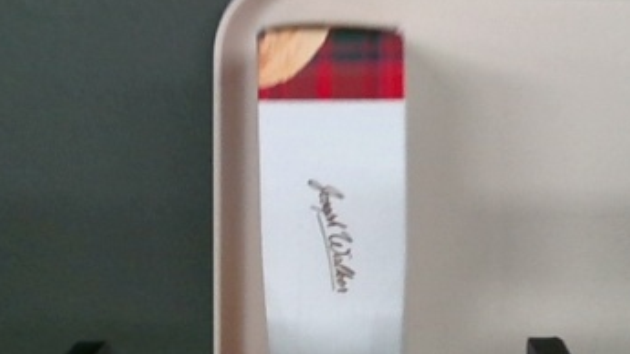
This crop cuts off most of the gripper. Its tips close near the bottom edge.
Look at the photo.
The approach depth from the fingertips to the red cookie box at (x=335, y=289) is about 1.8 cm.
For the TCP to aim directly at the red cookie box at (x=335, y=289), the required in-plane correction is 0.4 cm to the right and 0.5 cm up.
